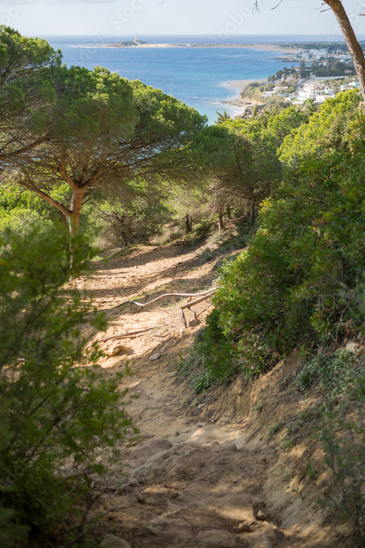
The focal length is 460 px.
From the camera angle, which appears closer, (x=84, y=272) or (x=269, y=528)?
(x=84, y=272)

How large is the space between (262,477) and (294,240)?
2.29 m

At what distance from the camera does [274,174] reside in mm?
16607

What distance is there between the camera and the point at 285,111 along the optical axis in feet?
86.1

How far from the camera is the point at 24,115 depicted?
33.7 feet

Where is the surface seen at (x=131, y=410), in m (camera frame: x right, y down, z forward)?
(-0.79, 2.07, 7.09)

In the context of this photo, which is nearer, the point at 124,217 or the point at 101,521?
the point at 101,521

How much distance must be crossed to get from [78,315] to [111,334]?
7736 mm

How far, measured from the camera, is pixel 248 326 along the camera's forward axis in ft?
18.1

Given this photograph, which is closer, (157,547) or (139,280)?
(157,547)

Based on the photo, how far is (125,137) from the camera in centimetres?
1332

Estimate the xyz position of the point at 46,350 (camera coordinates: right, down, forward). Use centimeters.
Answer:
(-74, 42, 252)

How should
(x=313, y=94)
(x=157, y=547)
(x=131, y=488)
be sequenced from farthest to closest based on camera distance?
(x=313, y=94), (x=131, y=488), (x=157, y=547)

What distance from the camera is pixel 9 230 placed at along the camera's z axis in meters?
2.46

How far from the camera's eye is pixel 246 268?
548cm

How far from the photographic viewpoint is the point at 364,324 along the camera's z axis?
3.69 meters

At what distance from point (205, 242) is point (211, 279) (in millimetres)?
6776

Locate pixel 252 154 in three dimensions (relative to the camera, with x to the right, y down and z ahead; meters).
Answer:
(2.56, -4.38, 16.82)

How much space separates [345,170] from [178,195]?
14778mm

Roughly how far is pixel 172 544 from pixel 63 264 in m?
2.01

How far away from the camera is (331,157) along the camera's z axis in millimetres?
5286

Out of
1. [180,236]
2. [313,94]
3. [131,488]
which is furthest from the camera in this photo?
[313,94]

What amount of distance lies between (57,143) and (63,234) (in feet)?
32.8
